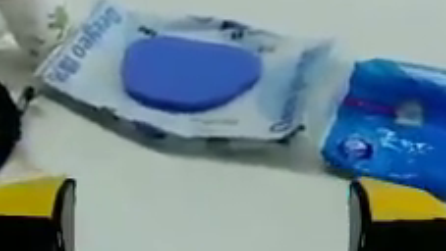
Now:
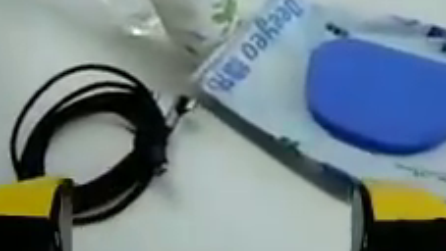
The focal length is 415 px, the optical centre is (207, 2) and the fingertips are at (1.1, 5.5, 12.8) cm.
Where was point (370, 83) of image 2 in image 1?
[171, 65]
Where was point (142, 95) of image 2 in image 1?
out of view
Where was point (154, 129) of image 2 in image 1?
[9, 115]
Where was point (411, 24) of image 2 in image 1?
[207, 21]
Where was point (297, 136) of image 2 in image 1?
[114, 105]
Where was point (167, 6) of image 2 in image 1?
[15, 18]
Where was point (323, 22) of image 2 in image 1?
[136, 26]
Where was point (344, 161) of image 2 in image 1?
[151, 119]
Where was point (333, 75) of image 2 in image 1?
[143, 63]
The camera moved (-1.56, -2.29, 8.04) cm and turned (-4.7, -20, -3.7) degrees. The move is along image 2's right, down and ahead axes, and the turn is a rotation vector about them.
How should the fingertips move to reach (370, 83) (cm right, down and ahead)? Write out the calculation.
In image 1: (171, 65)
Lens distortion: too large to triangulate
Depth ≈ 22.1 cm
Right of the camera ≈ 9.3 cm
Down from the camera ≈ 4.6 cm
From the fingertips = (right, down, depth) - fingertips = (9.3, 4.6, 22.1) - (1.1, 5.5, 12.8) = (8.2, -0.9, 9.3) cm
Would closing now pinch that exact spot? no
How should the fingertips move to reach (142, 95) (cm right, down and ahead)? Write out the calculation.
In image 1: out of view, so can't triangulate
Depth ≈ 26.1 cm
Right of the camera ≈ -4.2 cm
Down from the camera ≈ 6.0 cm
From the fingertips = (right, down, depth) - fingertips = (-4.2, 6.0, 26.1) - (1.1, 5.5, 12.8) = (-5.3, 0.5, 13.3) cm
Would closing now pinch that exact spot? no
